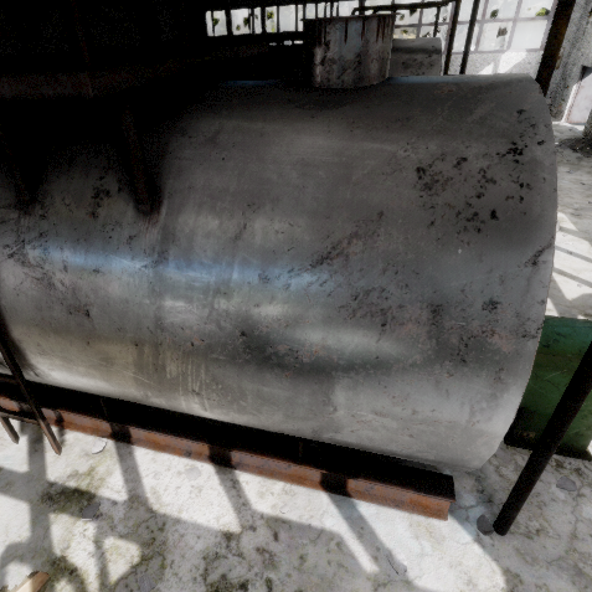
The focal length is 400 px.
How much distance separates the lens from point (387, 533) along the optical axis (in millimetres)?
3996

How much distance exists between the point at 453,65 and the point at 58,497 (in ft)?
73.6

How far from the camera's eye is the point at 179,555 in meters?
3.72

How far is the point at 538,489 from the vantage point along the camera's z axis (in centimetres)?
443

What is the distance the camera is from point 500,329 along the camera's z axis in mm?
2519

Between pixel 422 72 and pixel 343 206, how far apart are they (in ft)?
25.5

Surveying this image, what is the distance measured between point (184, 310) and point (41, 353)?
169 centimetres

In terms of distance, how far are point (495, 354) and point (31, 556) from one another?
14.7ft

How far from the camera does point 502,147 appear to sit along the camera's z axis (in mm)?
2605

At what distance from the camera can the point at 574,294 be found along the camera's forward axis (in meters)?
7.41

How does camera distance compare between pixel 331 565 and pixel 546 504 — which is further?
pixel 546 504

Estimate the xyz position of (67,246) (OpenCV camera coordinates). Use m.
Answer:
(-1.82, -0.39, 2.97)

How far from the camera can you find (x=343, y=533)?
3.97 metres

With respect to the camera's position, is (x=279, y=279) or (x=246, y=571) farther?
(x=246, y=571)

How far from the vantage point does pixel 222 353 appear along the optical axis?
9.76ft

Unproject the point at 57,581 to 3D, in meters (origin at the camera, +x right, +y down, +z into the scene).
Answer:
(-2.20, 2.62, 3.49)

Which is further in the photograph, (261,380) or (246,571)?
(246,571)

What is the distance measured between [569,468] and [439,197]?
150 inches

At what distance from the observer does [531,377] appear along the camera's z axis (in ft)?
14.3

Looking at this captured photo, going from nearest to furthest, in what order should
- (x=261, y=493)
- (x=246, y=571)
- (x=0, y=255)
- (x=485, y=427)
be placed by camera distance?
(x=485, y=427) → (x=0, y=255) → (x=246, y=571) → (x=261, y=493)

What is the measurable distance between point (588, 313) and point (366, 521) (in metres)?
5.33

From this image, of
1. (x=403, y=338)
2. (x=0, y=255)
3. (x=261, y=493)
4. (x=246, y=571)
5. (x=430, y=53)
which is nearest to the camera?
(x=403, y=338)

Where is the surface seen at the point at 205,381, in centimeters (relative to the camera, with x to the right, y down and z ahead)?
(-75, 70, 320)
